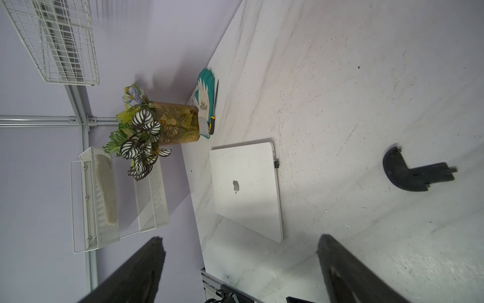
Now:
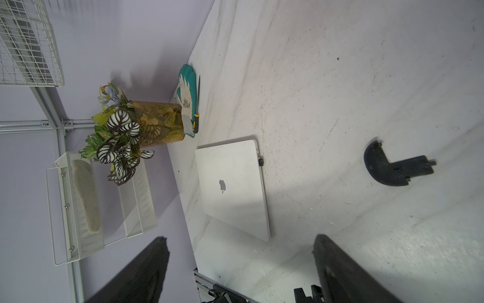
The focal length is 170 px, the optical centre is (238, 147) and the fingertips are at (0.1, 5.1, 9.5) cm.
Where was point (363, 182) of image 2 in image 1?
[381, 187]
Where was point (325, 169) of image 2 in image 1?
[342, 173]
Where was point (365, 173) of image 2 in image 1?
[383, 177]
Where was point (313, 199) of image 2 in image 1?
[329, 202]
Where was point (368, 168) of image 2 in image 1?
[387, 173]
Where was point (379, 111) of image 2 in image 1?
[399, 118]
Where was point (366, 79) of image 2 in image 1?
[387, 87]
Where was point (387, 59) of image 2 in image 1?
[408, 69]
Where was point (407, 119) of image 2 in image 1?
[427, 126]
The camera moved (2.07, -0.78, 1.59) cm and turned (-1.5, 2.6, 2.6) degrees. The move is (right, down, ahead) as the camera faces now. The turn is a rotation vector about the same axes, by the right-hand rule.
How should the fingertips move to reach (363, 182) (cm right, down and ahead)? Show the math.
In image 1: (381, 187)
Lens distortion: small
Without the rotation = (381, 187) rotated by (1.5, -2.6, -2.6) degrees = (369, 175)
Shift in y = 175 - 182 = -7 px, too small to triangulate
Depth ~ 23.2 cm
Right of the camera ~ 17.1 cm
Down from the camera ~ 4.4 cm
From the fingertips = (right, down, depth) - fingertips = (17.1, 4.4, 23.2) - (0.1, 5.1, 9.5) = (17.0, -0.7, 13.7) cm
Between the fingers? no
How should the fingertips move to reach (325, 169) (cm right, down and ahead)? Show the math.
In image 1: (342, 173)
Lens distortion: small
Without the rotation = (342, 173) rotated by (1.5, -2.6, -2.6) degrees = (332, 163)
Shift in x = 332 - 325 = 7 px, too small to triangulate
Depth ~ 26.9 cm
Right of the camera ~ 13.8 cm
Down from the camera ~ 3.2 cm
From the fingertips = (right, down, depth) - fingertips = (13.8, 3.2, 26.9) - (0.1, 5.1, 9.5) = (13.7, -1.9, 17.4) cm
Between the fingers? no
